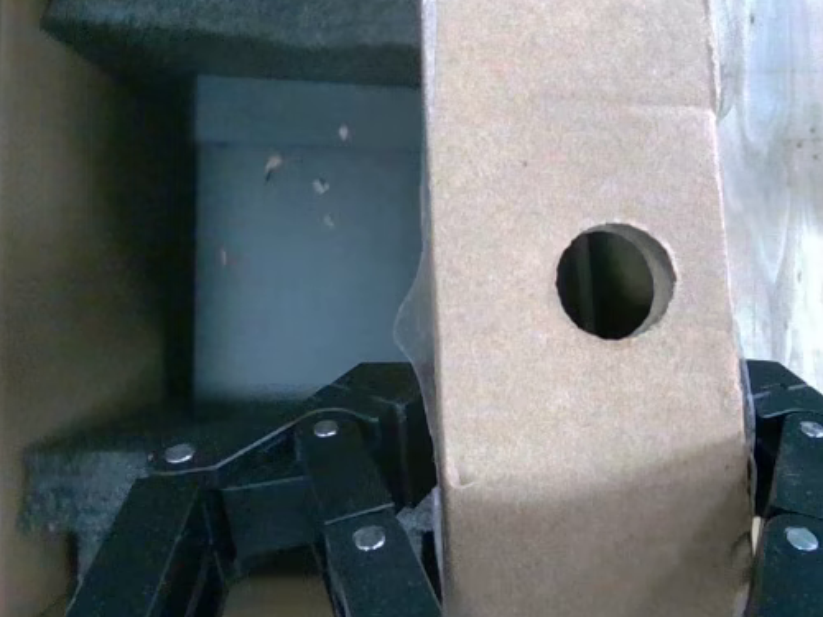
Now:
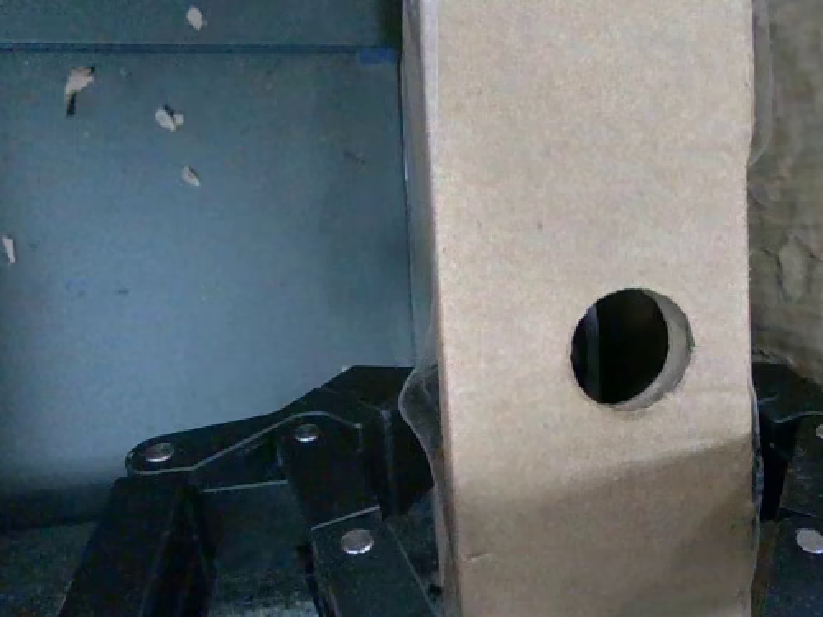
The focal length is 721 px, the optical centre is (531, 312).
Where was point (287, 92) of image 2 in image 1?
[391, 175]
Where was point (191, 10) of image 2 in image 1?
[342, 128]
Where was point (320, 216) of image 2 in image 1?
[403, 250]
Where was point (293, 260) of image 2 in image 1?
[384, 276]
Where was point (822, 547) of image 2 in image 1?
on the gripper
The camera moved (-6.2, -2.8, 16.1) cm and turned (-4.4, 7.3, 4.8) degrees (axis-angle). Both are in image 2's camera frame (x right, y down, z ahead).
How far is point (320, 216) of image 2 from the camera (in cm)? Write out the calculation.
Same point in image 1: (403, 250)
Lens distortion: small
With the camera's turn undone = (403, 250) rotated by (4.4, -7.3, -4.8) degrees = (297, 206)
Disparity in x = 297 − 320 = -23 px
Pixels from centre = 297 − 531 = -234 px
Depth = (focal length × move right − pixels from centre × move ahead) / disparity = (721 × (-6.2) − (-234) × 16.1) / (-23) = (-4470.2 − (-3767.4)) / (-23) = -702.8 / (-23) = 30.6 cm
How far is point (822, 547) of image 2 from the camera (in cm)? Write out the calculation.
Same point in image 1: it moves with the camera, so can't triangulate
Depth by eye ≈ 8.8 cm
